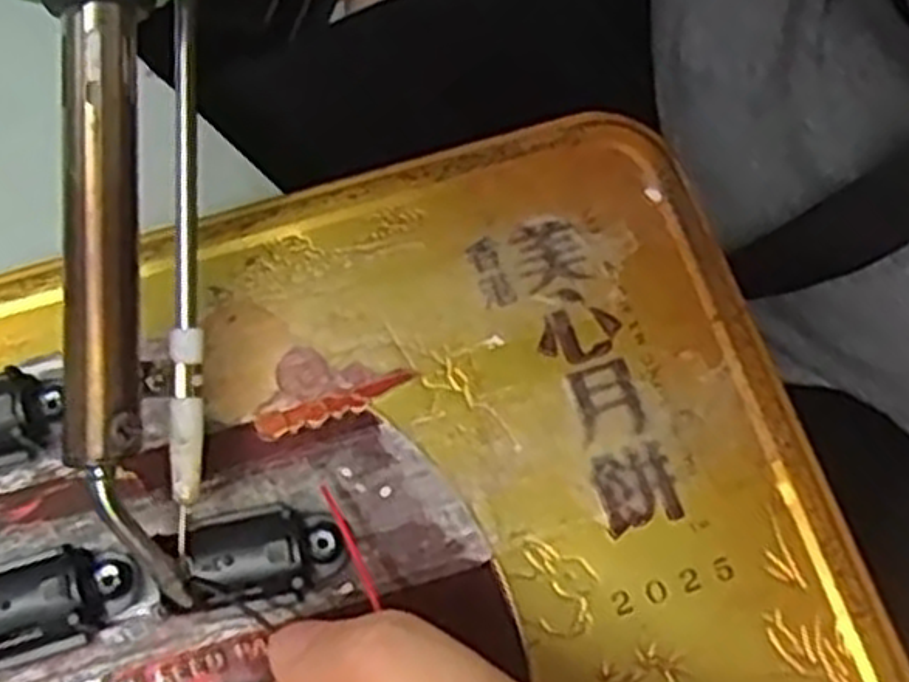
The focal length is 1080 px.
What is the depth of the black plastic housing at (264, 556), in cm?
19.8
